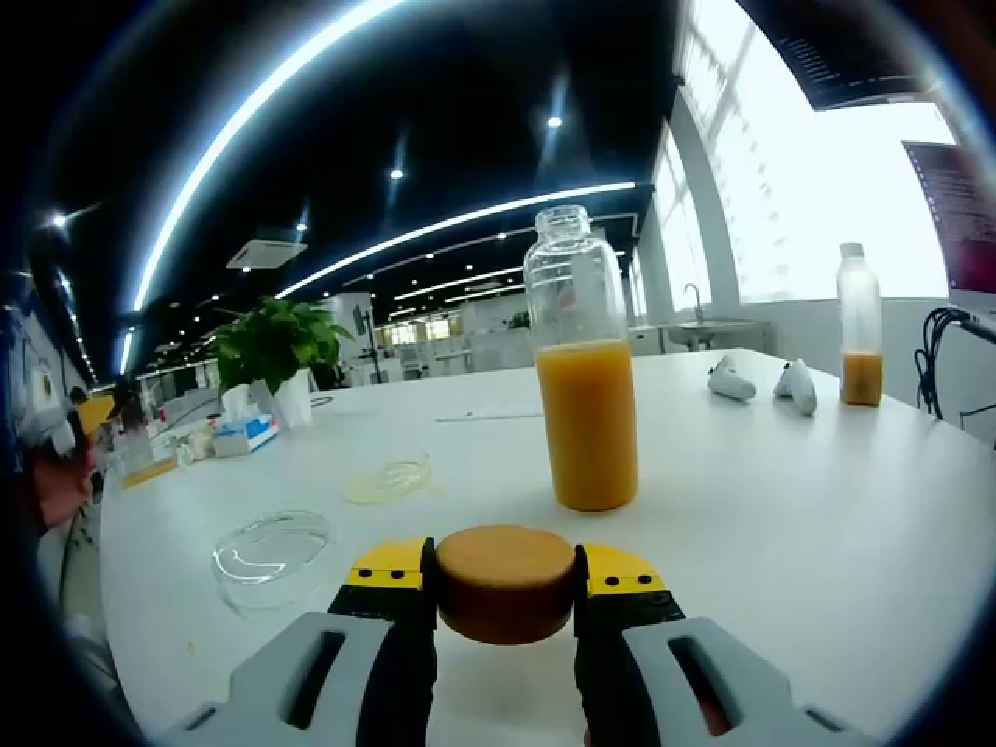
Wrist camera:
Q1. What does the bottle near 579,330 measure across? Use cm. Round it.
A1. 6 cm

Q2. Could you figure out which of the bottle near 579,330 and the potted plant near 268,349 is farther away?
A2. the potted plant

